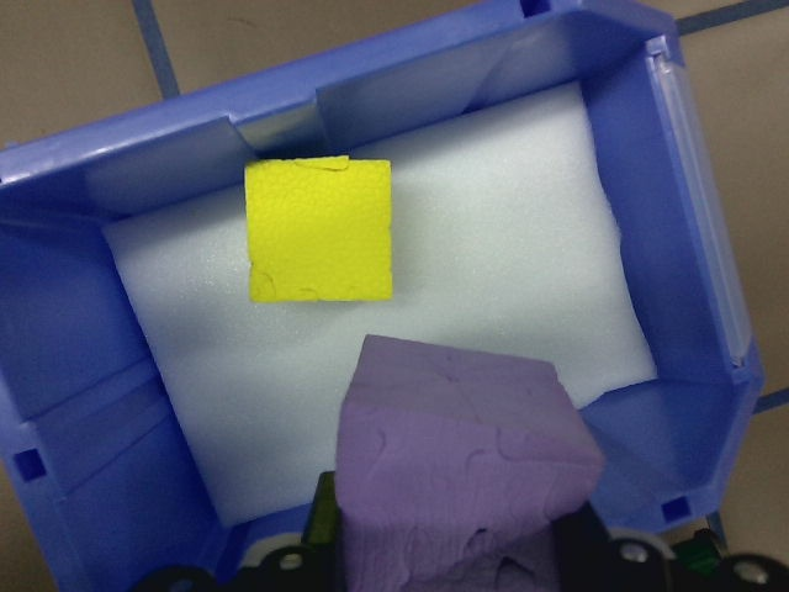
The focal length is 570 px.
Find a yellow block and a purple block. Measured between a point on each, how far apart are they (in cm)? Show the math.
Yellow block: at (319, 228), depth ≈ 23.8 cm
Purple block: at (464, 474), depth ≈ 12.6 cm
Offset across the image ≈ 8.3 cm
Depth offset = 23.8 - 12.6 = 11.2 cm
Distance = √(offset across the image² + depth offset²) = √(8.3² + 11.2²) = 13.9 cm
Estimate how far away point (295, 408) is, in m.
0.30
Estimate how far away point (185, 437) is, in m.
0.30
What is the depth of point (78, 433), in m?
0.22
